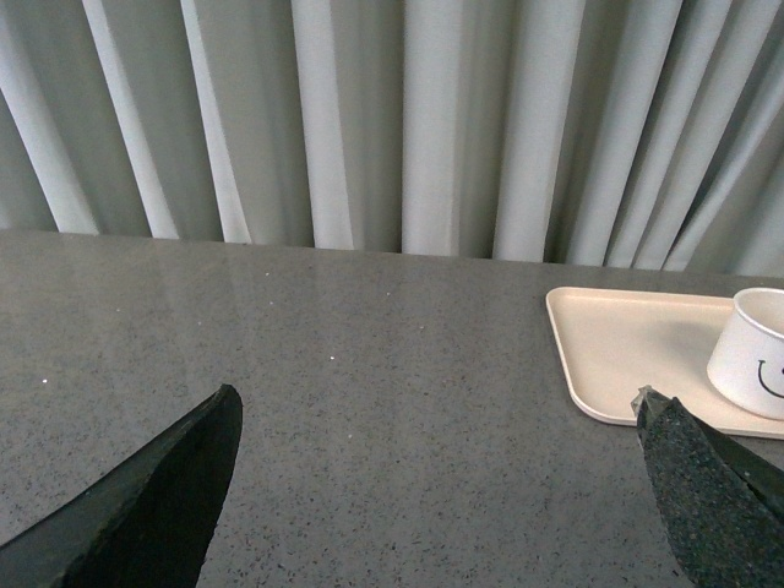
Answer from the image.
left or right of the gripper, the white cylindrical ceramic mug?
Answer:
right
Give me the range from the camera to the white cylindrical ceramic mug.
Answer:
41.0 cm
